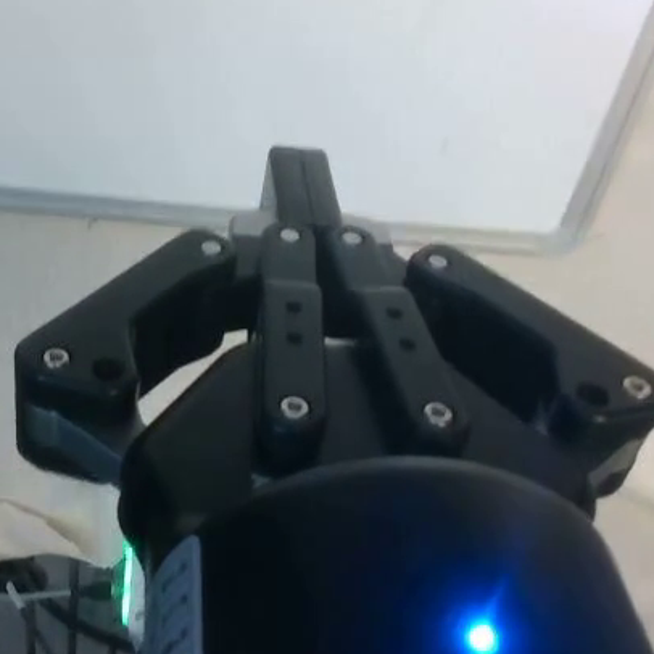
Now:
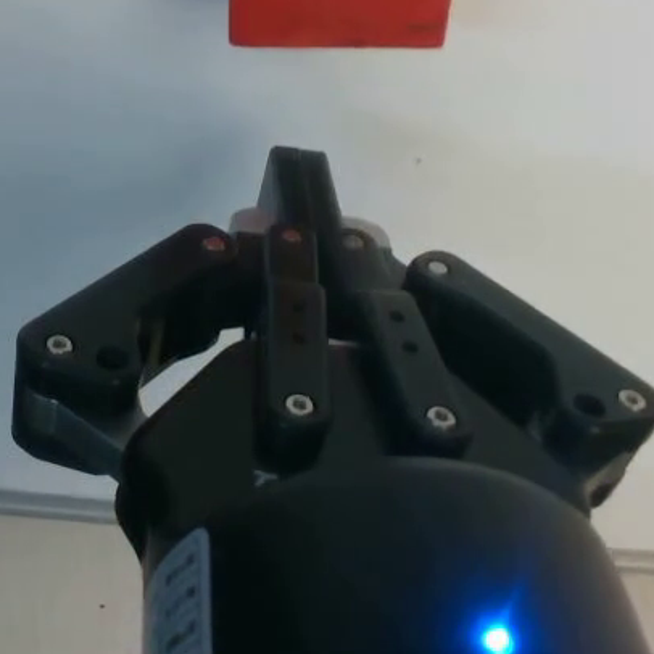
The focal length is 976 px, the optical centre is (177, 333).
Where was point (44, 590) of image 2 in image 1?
[30, 291]
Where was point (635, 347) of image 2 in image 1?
[444, 38]
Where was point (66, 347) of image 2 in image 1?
moved
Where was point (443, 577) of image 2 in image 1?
on the gripper
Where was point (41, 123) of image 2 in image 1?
out of view
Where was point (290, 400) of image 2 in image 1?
moved
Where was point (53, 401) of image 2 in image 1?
moved
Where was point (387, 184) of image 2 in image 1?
out of view
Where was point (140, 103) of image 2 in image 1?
out of view
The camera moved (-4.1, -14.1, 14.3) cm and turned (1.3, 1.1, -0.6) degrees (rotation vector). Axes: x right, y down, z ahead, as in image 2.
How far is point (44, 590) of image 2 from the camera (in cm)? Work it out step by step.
In image 1: (30, 291)
Lens distortion: small
Corrected for the turn = (30, 291) rotated by (-1.3, -1.1, 0.6) degrees = (11, 311)
Disparity in y = 311 - 590 = -279 px
Pixels from centre = 311 - 333 = -22 px
Depth = (focal length · move down - pixels from centre · move ahead) / disparity = (976 · (-14.1) - (-22) · 14.3) / (-279) = (-13761.6 - (-314.6)) / (-279) = -13447 / (-279) = 48.2 cm
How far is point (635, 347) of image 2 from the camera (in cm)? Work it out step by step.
In image 1: (444, 38)
Lens distortion: small
Corrected for the turn = (444, 38) rotated by (-1.3, -1.1, 0.6) degrees = (425, 66)
Disparity in y = 66 - 347 = -281 px
Pixels from centre = 66 - 333 = -267 px
Depth = (focal length · move down - pixels from centre · move ahead) / disparity = (976 · (-14.1) - (-267) · 14.3) / (-281) = (-13761.6 - (-3818.1)) / (-281) = -9943.5 / (-281) = 35.4 cm
